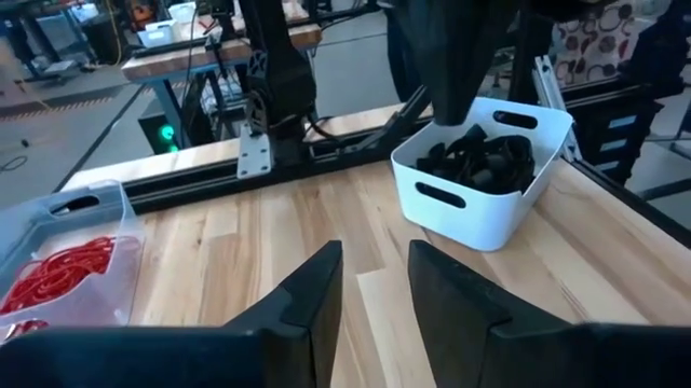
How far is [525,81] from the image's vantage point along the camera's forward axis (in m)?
0.502

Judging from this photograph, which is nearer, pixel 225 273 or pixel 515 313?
pixel 515 313

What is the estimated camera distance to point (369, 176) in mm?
504

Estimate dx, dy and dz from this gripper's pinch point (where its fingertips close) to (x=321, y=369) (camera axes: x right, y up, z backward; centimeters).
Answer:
(-1.5, -1.4, 4.2)

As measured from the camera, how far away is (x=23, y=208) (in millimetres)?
433

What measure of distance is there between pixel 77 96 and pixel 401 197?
501.9 cm

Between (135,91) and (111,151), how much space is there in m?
1.492

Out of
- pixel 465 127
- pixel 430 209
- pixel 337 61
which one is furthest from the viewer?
pixel 337 61

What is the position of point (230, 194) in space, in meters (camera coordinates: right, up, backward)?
(-0.172, 0.004, -0.514)

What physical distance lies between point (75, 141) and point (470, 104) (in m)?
3.736

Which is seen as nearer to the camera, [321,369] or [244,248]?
[321,369]

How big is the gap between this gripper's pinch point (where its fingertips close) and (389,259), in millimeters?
272

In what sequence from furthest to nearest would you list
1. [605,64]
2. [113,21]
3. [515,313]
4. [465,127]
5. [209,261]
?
[113,21], [605,64], [465,127], [209,261], [515,313]

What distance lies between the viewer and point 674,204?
5.248 feet

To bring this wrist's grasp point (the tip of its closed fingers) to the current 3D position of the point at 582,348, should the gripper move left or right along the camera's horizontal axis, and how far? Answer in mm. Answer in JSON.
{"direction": "right", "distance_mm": 17}

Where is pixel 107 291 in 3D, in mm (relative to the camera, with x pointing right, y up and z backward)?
(-224, -89, -323)

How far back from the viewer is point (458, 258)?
0.363 m

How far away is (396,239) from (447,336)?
0.322 metres

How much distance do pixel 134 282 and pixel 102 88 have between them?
484.7 cm

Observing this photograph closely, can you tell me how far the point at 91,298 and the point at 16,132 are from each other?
4343 mm

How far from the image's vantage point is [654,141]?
1.981m

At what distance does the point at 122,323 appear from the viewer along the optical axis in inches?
13.51

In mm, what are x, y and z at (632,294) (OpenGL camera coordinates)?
(249, -86, -303)

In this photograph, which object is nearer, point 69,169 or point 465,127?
point 465,127

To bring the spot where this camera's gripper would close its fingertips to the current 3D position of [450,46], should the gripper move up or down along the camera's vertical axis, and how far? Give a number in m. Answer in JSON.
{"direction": "up", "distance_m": 0.086}

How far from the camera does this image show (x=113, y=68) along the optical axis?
475.2 centimetres

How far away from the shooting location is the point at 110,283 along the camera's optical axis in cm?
33.3
